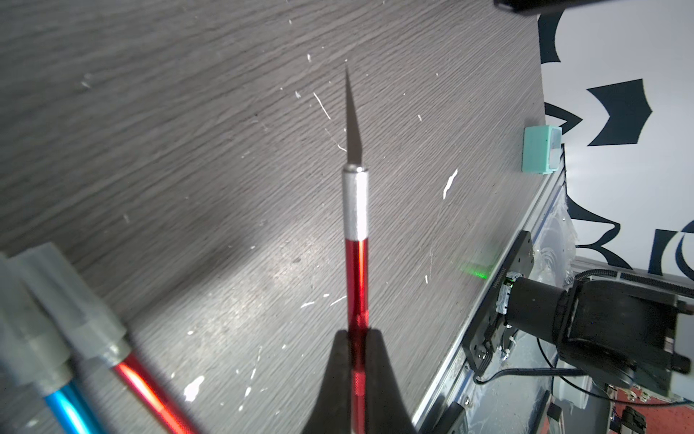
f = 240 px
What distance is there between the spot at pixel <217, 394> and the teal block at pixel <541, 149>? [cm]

about 42.5 centimeters

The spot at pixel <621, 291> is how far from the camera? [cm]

about 23.4 centimeters

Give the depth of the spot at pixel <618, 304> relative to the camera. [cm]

about 23.1 centimeters

